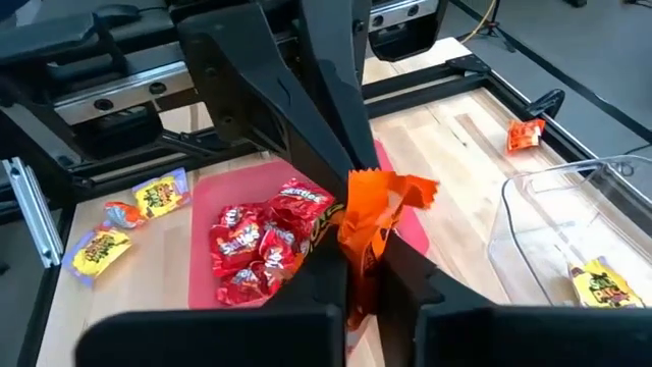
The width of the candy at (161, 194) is 8 cm.
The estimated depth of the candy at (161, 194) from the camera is 50 cm.
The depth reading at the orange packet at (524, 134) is 48 cm.
